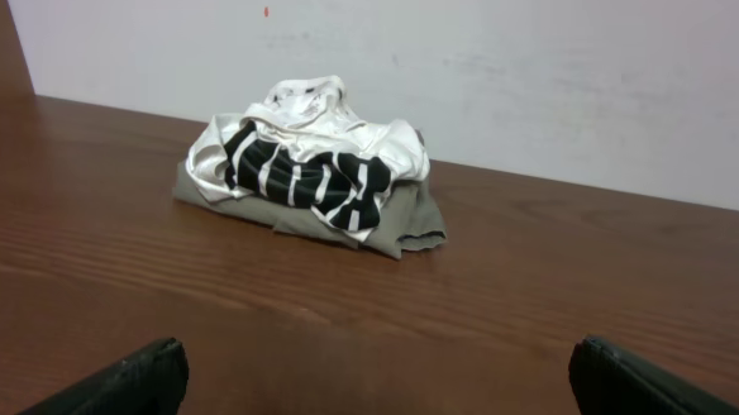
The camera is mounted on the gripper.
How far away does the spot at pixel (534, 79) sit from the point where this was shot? 54.7 centimetres.
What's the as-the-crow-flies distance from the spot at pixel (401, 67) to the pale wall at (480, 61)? 10.4 centimetres.
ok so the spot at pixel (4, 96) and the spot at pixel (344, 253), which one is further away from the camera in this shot The spot at pixel (4, 96).
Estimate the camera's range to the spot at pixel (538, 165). 60.8 centimetres.
